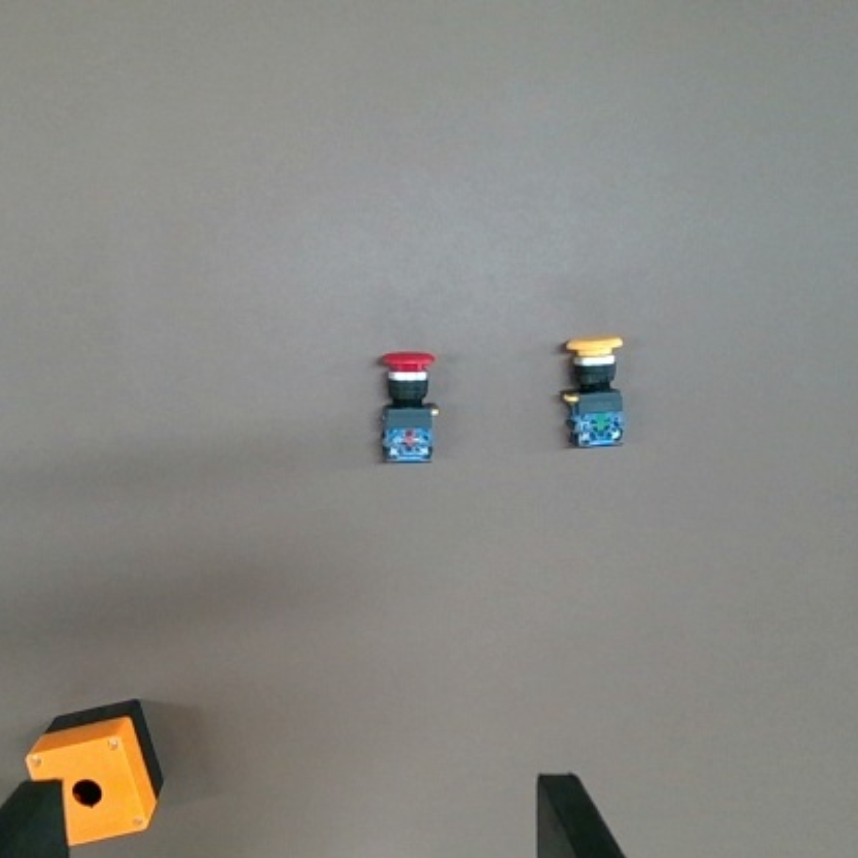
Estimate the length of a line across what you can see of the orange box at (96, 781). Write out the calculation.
Real size ~ 9.7 cm
Edges: (80, 711), (109, 836)
Size in the image = sqrt((109 - 80)**2 + (836 - 711)**2) = 128 px
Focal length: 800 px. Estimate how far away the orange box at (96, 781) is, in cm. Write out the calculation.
Depth = focal length * real size / size in the image = 800 * 9.7 / 128 = 60.6 cm
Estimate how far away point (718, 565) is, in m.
0.622
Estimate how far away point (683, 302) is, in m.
0.582
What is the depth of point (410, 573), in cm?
61.7
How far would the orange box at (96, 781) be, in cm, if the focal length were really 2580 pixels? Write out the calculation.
Depth = focal length * real size / size in the image = 2580 * 9.7 / 128 = 195.5 cm
